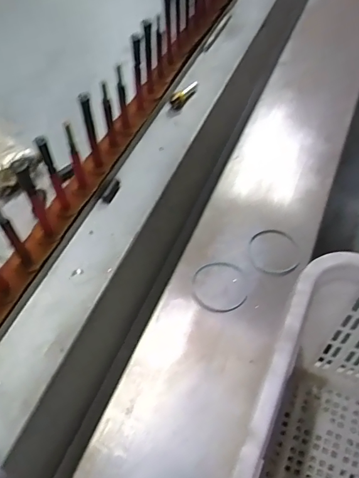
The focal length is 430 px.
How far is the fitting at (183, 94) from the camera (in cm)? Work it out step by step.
Edge pixels: (197, 81), (171, 109)
Actual size ≈ 7.5 cm
Apparent size = sqrt((197 - 171)^2 + (109 - 81)^2) = 38 px
Distance from the camera = focal length * actual size / apparent size = 430 * 7.5 / 38 = 84.9 cm
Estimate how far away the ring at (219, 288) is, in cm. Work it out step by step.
Edge pixels: (191, 287), (249, 287)
Actual size ≈ 11.2 cm
Apparent size = 249 - 191 = 58 px
Distance from the camera = focal length * actual size / apparent size = 430 * 11.2 / 58 = 83.0 cm
